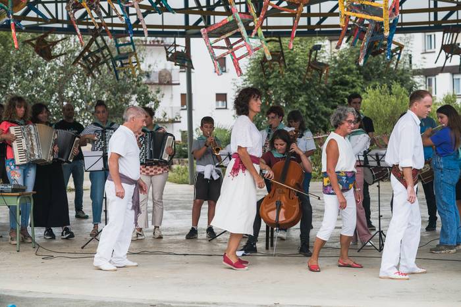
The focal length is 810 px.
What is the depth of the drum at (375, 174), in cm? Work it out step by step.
Edge pixels: (363, 175), (388, 175)
Actual size ≈ 32.6 cm
Size in the image = 388 - 363 = 25 px
Depth = focal length * actual size / size in the image = 810 * 32.6 / 25 = 1056.2 cm
